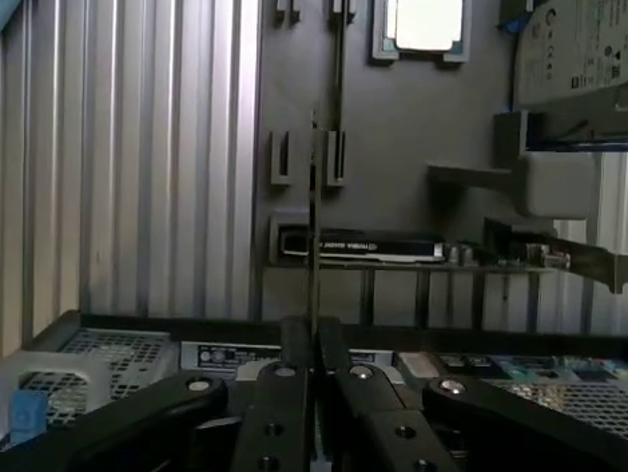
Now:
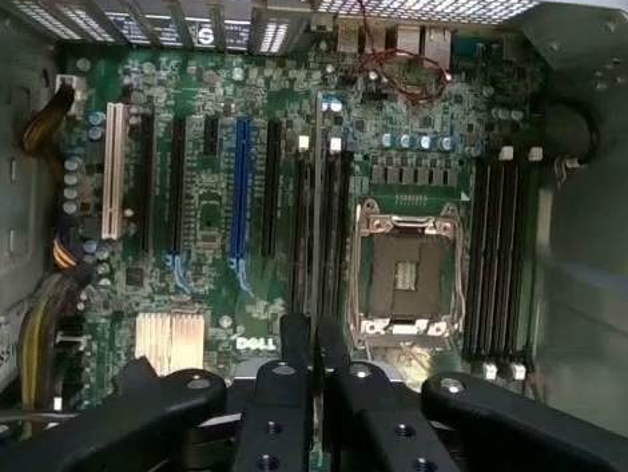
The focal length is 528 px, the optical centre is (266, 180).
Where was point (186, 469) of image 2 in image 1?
on the gripper
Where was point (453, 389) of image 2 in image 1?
on the gripper
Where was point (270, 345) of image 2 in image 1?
out of view
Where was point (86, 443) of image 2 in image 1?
on the gripper
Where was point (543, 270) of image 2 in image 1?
out of view
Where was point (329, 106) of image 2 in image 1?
hidden
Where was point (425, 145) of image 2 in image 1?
hidden
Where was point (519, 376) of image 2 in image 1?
out of view
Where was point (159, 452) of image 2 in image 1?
on the gripper
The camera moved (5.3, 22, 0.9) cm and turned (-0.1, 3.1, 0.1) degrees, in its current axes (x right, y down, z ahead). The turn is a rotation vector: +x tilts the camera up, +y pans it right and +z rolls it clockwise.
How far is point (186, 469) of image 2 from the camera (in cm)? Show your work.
In image 1: it moves with the camera, so can't triangulate
Depth by eye ≈ 9.7 cm
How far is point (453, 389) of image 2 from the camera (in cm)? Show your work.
In image 1: it moves with the camera, so can't triangulate
Depth by eye ≈ 9.9 cm
